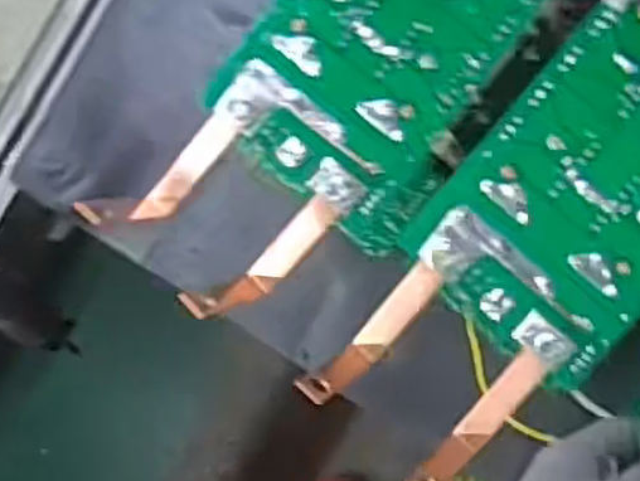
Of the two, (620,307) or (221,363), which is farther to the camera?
(221,363)

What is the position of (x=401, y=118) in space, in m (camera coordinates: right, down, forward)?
(0.041, -0.061, 0.470)

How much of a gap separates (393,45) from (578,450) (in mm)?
217

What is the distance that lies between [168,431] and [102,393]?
0.106 m

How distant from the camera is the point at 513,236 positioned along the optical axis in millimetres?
451

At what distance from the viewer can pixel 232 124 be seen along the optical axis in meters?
0.490

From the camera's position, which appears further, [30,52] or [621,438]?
[30,52]

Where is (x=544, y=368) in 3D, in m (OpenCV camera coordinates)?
(0.108, 0.061, 0.443)

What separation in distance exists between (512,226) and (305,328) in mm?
216

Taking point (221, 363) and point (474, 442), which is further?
point (221, 363)

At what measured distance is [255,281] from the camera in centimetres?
49.4

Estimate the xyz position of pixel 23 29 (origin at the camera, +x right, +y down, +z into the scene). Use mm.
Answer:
(-203, -145, 674)

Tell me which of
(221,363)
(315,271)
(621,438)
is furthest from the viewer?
(221,363)

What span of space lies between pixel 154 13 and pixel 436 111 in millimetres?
269

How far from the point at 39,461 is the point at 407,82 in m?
1.093

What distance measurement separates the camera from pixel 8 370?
4.434 ft

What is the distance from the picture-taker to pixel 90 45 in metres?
0.665

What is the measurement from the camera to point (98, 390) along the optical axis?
4.446 feet

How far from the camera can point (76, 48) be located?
0.666m

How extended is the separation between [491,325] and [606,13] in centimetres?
16.1

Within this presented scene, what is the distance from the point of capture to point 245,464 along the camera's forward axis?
4.403 feet

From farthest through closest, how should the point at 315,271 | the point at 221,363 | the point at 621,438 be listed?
the point at 221,363 > the point at 315,271 > the point at 621,438

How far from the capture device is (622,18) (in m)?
0.446
